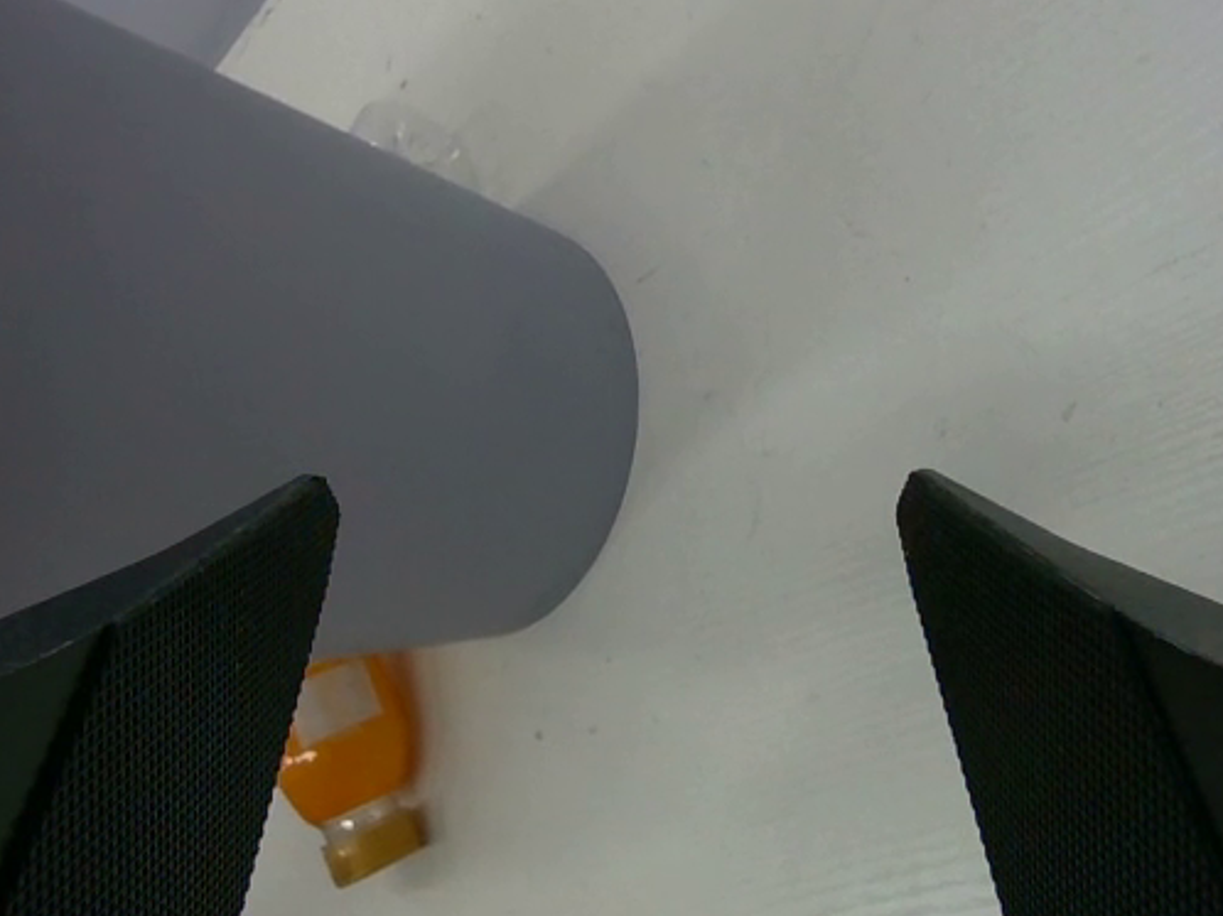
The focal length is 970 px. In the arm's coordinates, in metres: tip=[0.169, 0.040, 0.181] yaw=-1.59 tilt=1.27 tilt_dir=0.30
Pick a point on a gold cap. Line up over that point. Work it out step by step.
Gold cap: pixel (357, 853)
Spot straight below the gripper: (1055, 543)
Gap right in the picture ≈ -0.294 m
Gap up in the picture ≈ -0.119 m
Picture right, in the arm's axes = (cos(yaw), sin(yaw)) = (cos(-1.59), sin(-1.59)) = (-0.019, -1.000)
Picture up, in the arm's axes = (-sin(yaw), cos(yaw)) = (1.000, -0.019)
Move = gap right × picture right + gap up × picture up = -0.294 × (-0.019, -1.000) + (-0.119) × (1.000, -0.019) = (-0.113, 0.296) m
Goal = tip + move = (0.169, 0.040) + (-0.113, 0.296) = (0.056, 0.336) m
Distance to move = √((-0.113)² + 0.296²) = 0.317 m
Lined up before moving (within 0.02 m)? 0.317 ≥ 0.02, so no
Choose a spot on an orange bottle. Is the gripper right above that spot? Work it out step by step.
Orange bottle: pixel (347, 767)
Spot straight below the gripper: (1055, 543)
Gap right in the picture ≈ -0.293 m
Gap up in the picture ≈ -0.083 m
Picture right, in the arm's axes = (cos(yaw), sin(yaw)) = (cos(-1.59), sin(-1.59)) = (-0.019, -1.000)
Picture up, in the arm's axes = (-sin(yaw), cos(yaw)) = (1.000, -0.019)
Move = gap right × picture right + gap up × picture up = -0.293 × (-0.019, -1.000) + (-0.083) × (1.000, -0.019) = (-0.077, 0.295) m
Goal = tip + move = (0.169, 0.040) + (-0.077, 0.295) = (0.092, 0.335) m
Distance to move = √((-0.077)² + 0.295²) = 0.305 m
Lined up (within 0.02 m)? 0.305 ≥ 0.02, so no
